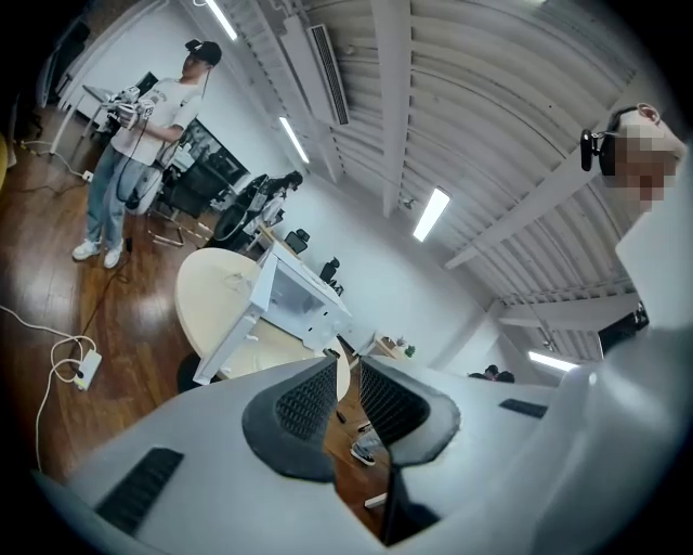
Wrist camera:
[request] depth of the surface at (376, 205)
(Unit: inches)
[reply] 145.5 in.
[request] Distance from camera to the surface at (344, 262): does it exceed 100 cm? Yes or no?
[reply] Yes.
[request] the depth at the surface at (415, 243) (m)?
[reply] 3.407 m.
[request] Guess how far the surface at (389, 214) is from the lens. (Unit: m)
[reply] 3.451 m.
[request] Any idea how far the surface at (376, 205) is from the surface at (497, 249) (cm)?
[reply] 268.7 cm.
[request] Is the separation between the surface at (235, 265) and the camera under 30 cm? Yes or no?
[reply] No.
